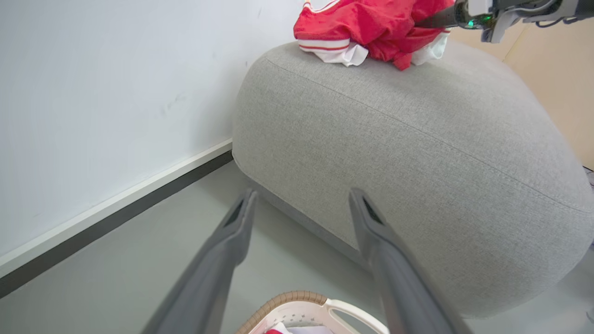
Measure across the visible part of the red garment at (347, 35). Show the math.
Physical size ≈ 20.8 cm
Endpoints: (294, 35), (437, 35)
Apparent size = 437 − 294 = 143 px
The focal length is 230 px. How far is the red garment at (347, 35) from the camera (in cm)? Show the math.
Depth = focal length × physical size ÷ apparent size = 230 × 20.8 ÷ 143 = 33.5 cm
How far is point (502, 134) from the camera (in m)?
0.276
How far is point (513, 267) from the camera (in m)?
0.263
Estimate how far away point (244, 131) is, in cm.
40.9
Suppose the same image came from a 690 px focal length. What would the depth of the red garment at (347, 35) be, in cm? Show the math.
Depth = focal length × physical size ÷ apparent size = 690 × 20.8 ÷ 143 = 100.4 cm
